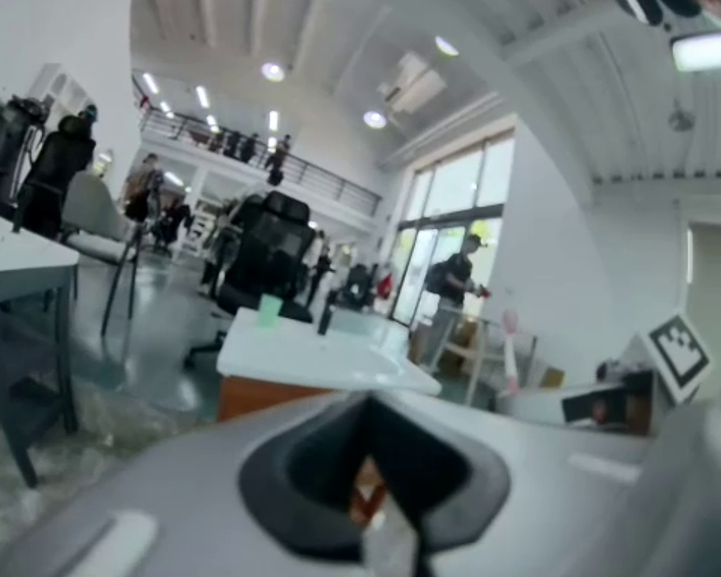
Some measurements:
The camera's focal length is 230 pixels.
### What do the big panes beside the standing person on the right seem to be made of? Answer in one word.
Glass

### Can you tell how far the surface at [504, 289] is from the camera, in feet?
9.0ft

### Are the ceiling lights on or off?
They are on.

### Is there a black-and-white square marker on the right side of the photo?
Yes, there is.

